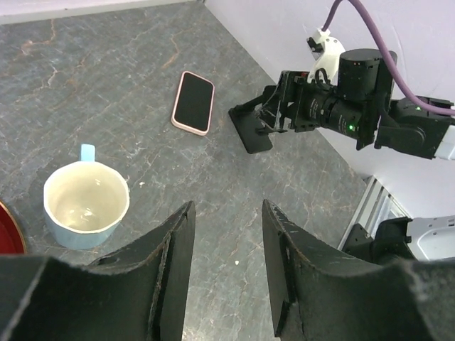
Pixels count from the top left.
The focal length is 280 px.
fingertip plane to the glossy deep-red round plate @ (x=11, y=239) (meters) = 0.065
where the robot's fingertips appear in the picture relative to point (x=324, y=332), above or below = above
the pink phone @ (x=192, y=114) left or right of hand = left
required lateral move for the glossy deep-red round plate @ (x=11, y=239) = left
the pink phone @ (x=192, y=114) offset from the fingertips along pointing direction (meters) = 0.359
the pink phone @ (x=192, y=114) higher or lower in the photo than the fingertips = higher
